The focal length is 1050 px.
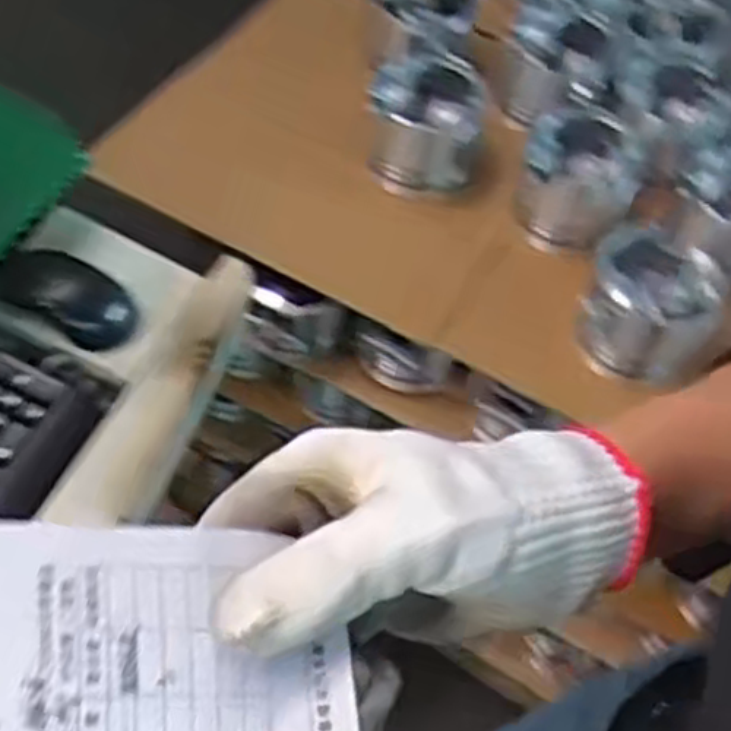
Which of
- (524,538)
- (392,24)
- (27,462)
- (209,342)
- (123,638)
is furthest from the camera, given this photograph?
(392,24)

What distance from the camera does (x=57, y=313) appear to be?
2.673 ft

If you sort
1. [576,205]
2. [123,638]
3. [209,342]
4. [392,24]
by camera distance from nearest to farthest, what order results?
[123,638]
[209,342]
[576,205]
[392,24]

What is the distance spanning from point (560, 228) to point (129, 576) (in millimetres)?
816

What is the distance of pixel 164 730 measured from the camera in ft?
0.836

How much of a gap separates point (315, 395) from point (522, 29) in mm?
454

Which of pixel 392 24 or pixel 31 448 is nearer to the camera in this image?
pixel 31 448

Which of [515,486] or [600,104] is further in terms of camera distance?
[600,104]

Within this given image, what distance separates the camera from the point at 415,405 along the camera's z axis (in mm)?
1062

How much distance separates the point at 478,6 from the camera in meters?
1.203

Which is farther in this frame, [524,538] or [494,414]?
[494,414]

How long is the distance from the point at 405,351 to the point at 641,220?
0.832 feet

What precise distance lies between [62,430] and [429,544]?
1.868 feet

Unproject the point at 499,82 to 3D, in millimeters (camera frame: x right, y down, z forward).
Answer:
(142, -300, 1124)

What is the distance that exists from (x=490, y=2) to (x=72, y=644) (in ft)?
3.527

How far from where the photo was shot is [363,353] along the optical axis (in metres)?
1.043

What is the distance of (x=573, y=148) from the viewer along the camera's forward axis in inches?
40.97

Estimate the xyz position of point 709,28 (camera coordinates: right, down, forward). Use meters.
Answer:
(0.379, -0.372, 1.179)

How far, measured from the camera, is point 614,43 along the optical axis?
114.7 cm

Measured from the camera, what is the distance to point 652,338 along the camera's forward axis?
90.5 cm

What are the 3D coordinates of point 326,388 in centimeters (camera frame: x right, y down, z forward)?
(-4.1, 2.4, 110.1)

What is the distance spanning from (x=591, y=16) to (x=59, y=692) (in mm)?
1077

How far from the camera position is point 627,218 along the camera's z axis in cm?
100.0
